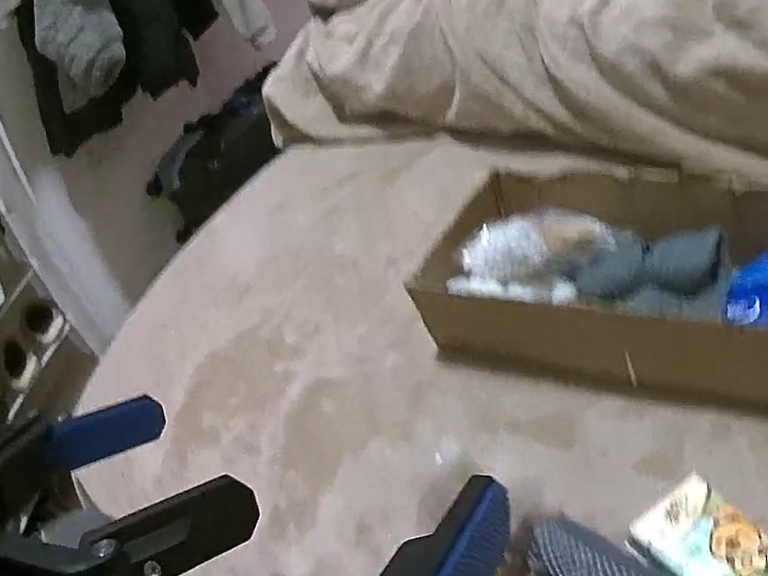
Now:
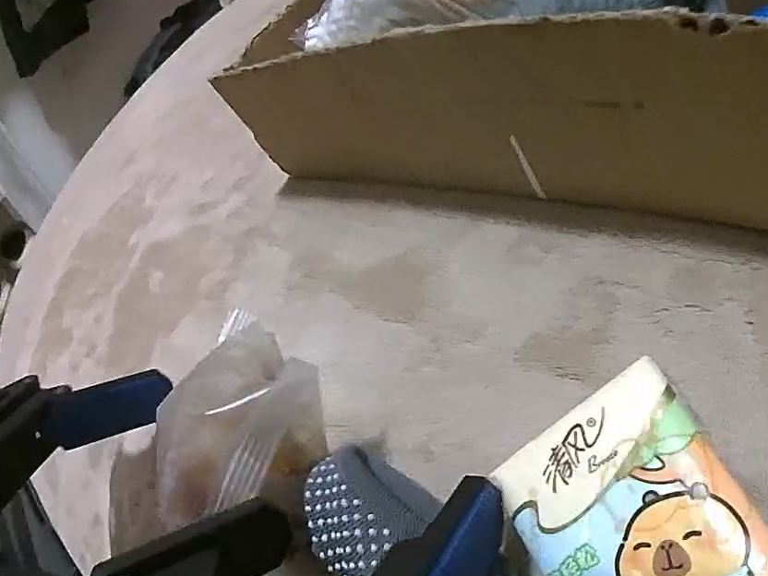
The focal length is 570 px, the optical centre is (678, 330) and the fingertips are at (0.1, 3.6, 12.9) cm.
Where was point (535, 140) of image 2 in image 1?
[639, 359]
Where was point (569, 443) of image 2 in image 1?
[673, 506]
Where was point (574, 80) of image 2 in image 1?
[669, 338]
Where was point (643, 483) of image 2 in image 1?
[712, 517]
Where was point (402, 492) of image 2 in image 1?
[588, 534]
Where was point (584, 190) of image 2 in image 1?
[661, 382]
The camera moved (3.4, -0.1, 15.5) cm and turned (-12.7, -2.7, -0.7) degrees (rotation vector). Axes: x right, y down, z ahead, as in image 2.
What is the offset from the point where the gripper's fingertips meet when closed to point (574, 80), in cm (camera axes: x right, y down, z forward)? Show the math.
Match in image 1: (669, 338)
Lens distortion: too large to triangulate
Estimated depth ≈ 12.4 cm
Right of the camera ≈ -2.5 cm
Down from the camera ≈ -5.9 cm
Offset = (right, down, depth) − fingertips = (-2.5, -5.9, 12.4) − (0.1, 3.6, 12.9) = (-2.6, -9.5, -0.5) cm
Between the fingers? no
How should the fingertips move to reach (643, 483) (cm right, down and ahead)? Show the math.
Match in image 1: (712, 517)
Lens distortion: too large to triangulate
Estimated depth ≈ 10.4 cm
Right of the camera = (x − centre x) × depth / focal length = (643 − 678) × 10.4 / 570 = -0.6 cm
Down from the camera = (y − centre y) × depth / focal length = (483 − 330) × 10.4 / 570 = 2.8 cm
Offset = (right, down, depth) − fingertips = (-0.6, 2.8, 10.4) − (0.1, 3.6, 12.9) = (-0.7, -0.8, -2.5) cm
Between the fingers? maybe
